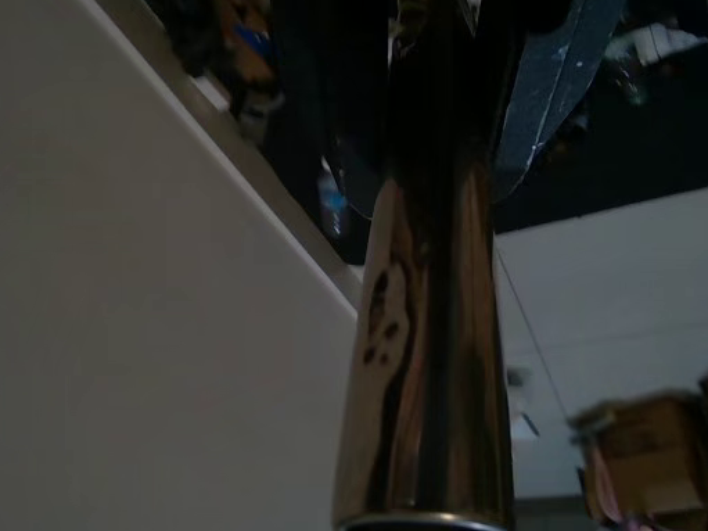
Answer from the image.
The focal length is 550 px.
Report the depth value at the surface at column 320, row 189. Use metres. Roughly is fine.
0.92m
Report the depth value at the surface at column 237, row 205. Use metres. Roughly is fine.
0.86m
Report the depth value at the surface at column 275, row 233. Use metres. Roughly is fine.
0.93m
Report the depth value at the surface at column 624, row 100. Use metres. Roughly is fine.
0.77m
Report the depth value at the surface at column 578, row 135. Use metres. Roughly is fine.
0.78m
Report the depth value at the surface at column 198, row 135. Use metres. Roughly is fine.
0.81m
